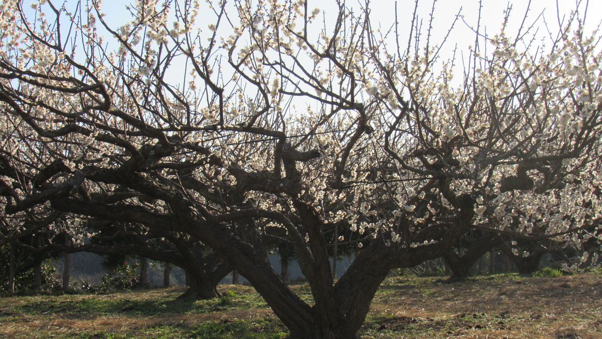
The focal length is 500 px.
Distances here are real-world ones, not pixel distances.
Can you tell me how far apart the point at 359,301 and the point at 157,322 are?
13.0 feet

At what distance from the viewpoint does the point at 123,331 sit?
728 centimetres

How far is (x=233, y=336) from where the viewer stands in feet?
22.8

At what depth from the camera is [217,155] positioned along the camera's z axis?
5.34 metres

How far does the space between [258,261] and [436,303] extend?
5.34m

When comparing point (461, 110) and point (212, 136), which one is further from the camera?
point (212, 136)

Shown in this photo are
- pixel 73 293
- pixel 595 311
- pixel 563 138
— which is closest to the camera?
pixel 563 138

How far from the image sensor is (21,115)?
4.32 meters

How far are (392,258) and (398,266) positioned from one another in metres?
0.20

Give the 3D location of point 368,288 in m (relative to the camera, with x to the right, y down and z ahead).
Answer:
(0.80, 1.40, 5.87)

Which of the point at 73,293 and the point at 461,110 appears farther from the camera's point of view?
the point at 73,293

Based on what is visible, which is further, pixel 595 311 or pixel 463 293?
pixel 463 293

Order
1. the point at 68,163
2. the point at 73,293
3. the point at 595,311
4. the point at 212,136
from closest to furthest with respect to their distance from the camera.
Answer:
the point at 68,163, the point at 212,136, the point at 595,311, the point at 73,293

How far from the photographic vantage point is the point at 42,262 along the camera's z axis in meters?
19.0

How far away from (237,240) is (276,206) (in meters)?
1.46

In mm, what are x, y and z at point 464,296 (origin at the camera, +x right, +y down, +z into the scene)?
(3529, 2724, 10703)

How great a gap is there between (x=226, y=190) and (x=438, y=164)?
3233 mm

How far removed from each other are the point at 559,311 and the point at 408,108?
18.7 ft

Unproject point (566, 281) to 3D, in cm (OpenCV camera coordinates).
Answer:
(617, 260, 1155)

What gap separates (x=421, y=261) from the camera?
568 centimetres

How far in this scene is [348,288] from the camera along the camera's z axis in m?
5.96

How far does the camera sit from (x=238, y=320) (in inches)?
320

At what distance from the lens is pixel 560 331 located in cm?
638
